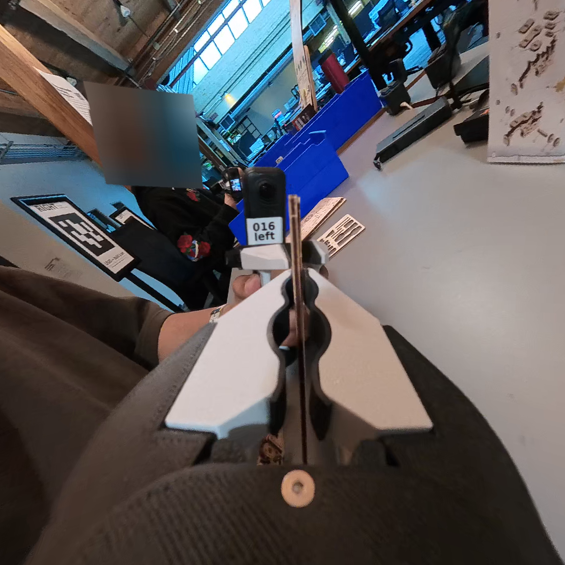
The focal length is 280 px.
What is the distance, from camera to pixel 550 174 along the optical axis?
224mm

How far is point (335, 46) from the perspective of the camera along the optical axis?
16.566ft

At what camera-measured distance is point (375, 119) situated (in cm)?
79.9

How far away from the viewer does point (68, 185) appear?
173.65 inches

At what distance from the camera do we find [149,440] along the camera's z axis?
62 mm

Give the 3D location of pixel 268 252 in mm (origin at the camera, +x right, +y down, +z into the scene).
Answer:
(-8, -19, 187)

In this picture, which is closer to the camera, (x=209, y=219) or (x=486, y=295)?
(x=486, y=295)

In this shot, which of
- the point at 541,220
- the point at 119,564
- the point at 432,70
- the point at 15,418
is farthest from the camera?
the point at 432,70

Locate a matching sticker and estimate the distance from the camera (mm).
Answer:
[263,230], 315 mm

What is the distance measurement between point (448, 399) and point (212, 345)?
0.066 metres

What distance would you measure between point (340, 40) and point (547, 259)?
6572 millimetres

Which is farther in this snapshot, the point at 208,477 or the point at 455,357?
the point at 455,357

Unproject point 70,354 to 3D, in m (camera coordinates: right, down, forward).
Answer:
(-0.235, 0.082, 0.328)

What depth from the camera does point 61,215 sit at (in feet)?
2.954

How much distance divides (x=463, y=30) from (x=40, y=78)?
9.804ft

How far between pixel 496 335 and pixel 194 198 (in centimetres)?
124.8

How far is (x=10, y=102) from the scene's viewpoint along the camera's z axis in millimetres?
3794

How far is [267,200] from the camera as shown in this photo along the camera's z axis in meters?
0.303
